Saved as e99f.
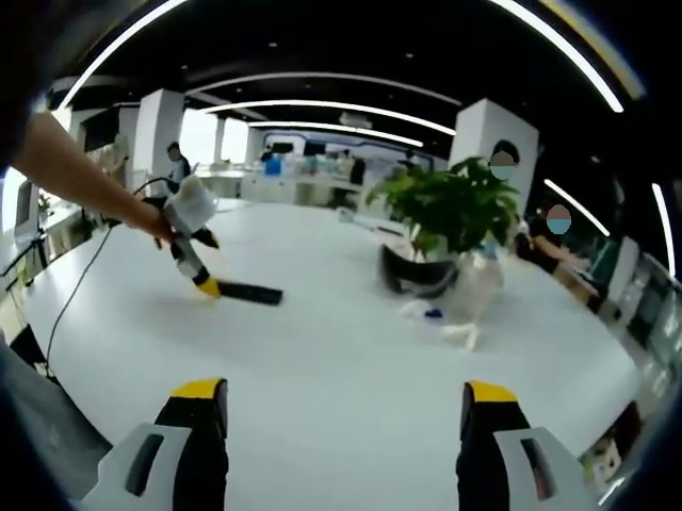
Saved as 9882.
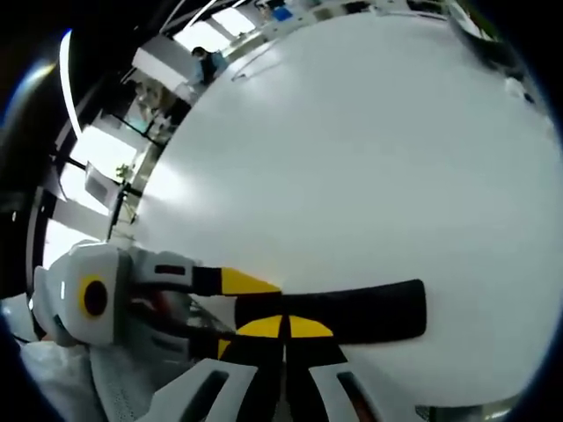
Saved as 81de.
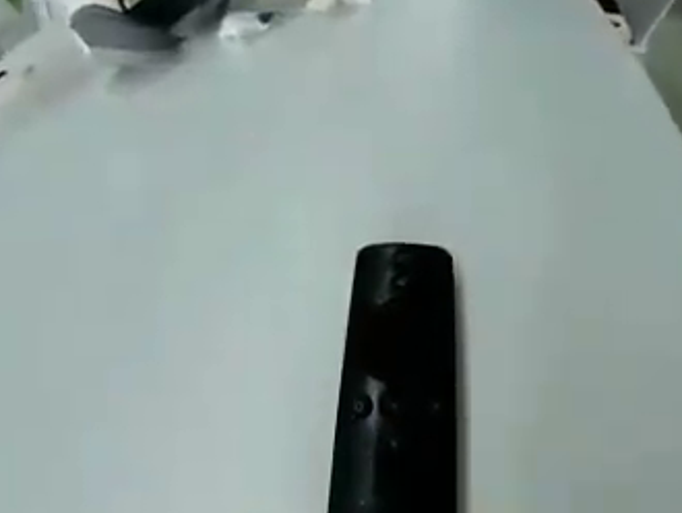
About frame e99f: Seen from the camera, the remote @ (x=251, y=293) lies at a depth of 36.8 centimetres.
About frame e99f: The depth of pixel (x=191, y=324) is 28.1 centimetres.
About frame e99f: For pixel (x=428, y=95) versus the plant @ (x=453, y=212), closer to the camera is the plant @ (x=453, y=212).
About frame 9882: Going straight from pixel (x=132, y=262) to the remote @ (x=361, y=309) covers 17.4 centimetres.
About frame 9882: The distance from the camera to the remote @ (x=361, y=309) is 10.8 centimetres.
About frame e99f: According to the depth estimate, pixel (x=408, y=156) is 415.8 centimetres from the camera.
